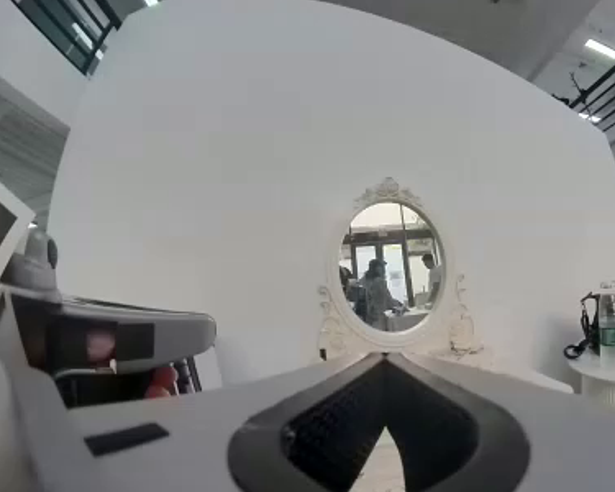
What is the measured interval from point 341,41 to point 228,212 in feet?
3.685

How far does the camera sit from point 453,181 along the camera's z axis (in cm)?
95.4

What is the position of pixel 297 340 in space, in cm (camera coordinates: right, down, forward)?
(-4.8, 36.7, 97.0)

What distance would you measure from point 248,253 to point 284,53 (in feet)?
3.513

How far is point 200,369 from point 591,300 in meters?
1.482

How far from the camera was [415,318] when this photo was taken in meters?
0.937

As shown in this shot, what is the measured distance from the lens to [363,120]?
1064 millimetres

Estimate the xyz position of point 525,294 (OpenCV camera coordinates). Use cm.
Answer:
(95.8, 24.0, 82.7)

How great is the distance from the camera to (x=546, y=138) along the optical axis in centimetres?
89.8

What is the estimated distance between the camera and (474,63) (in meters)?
1.052

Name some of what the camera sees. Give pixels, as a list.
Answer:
- mirror (391, 264)

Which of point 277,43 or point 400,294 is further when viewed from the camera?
point 277,43

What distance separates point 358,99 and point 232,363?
4.272 ft

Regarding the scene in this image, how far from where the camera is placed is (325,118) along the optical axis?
3.571ft

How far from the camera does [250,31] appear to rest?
1218 millimetres

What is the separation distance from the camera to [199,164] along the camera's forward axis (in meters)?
1.114

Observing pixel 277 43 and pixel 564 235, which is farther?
pixel 277 43

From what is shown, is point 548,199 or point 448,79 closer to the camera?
point 548,199
